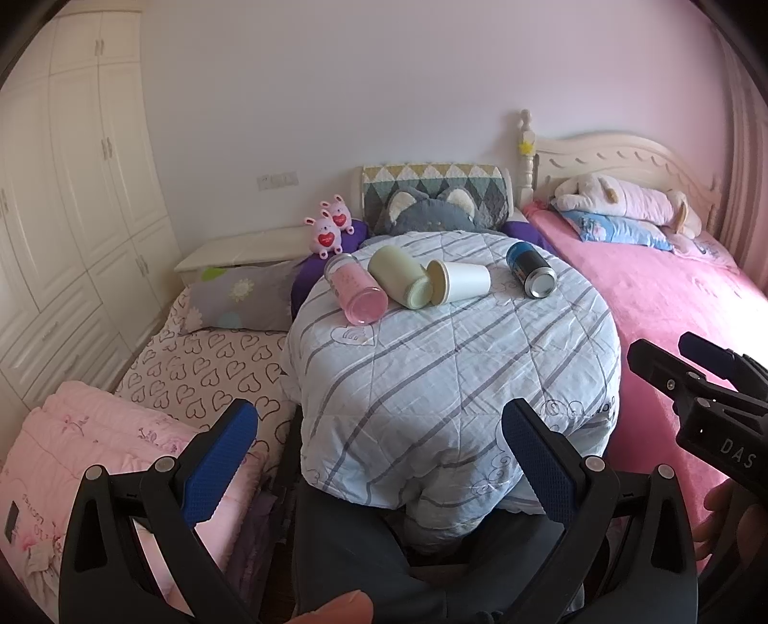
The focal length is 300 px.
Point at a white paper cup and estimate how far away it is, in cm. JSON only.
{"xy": [454, 280], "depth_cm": 43.9}
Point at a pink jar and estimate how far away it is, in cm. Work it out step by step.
Position in the image: (364, 302)
Edge pixels: (338, 300), (372, 277)
Apparent span = sqrt((372 - 338)^2 + (300 - 277)^2) = 41 px
Real span ≈ 6.1 cm
Depth = focal length * real span / apparent span = 300 * 6.1 / 41 = 44.6 cm
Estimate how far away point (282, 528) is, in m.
0.727
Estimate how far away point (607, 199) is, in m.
0.987
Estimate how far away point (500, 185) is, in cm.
118.3
